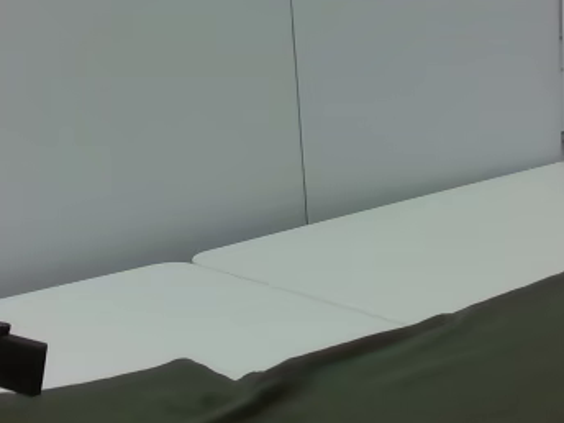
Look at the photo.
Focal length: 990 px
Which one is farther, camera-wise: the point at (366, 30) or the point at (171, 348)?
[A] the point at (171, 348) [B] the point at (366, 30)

[B]

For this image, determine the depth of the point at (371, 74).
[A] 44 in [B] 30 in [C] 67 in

[A]

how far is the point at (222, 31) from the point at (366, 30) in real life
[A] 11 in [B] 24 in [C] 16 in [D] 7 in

[D]

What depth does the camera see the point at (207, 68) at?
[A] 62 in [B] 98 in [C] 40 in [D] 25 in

[C]

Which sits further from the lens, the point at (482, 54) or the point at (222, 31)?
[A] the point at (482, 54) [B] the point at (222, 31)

[A]

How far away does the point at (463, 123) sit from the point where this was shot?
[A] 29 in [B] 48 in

[B]

